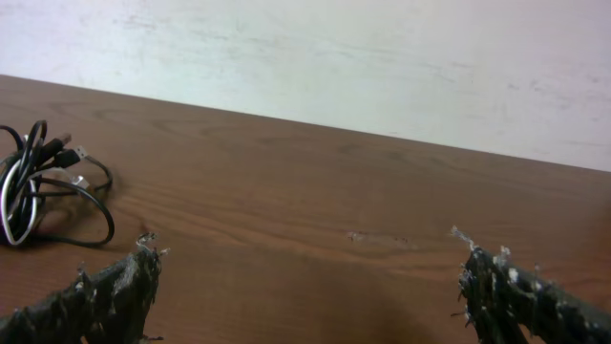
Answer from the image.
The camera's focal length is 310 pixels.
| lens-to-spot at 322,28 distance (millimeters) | 528 |
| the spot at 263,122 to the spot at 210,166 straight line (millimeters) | 184 |
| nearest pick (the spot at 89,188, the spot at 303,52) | spot at 89,188 |
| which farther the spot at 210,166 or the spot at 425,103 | spot at 425,103 |
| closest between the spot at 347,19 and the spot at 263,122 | spot at 347,19 |
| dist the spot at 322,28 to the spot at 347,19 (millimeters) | 45 |
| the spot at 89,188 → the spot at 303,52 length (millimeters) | 391 |
